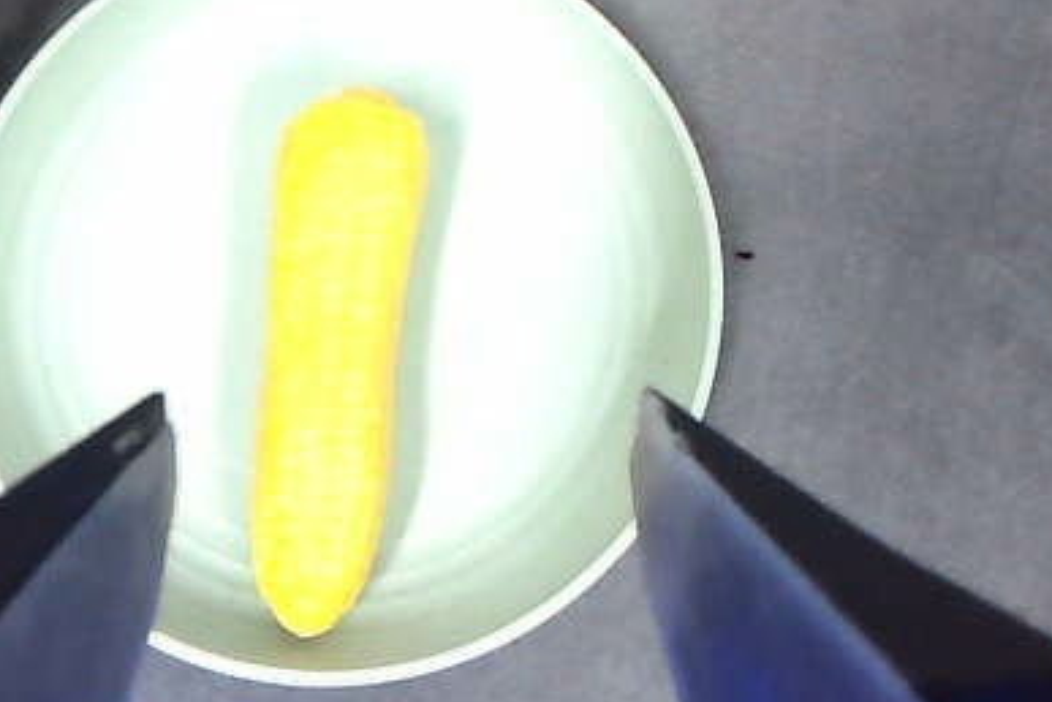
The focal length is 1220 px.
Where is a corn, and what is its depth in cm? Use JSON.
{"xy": [352, 161], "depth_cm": 30.4}
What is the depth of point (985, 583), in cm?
31.9
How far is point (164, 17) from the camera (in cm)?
33.6
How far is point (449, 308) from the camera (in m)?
0.333
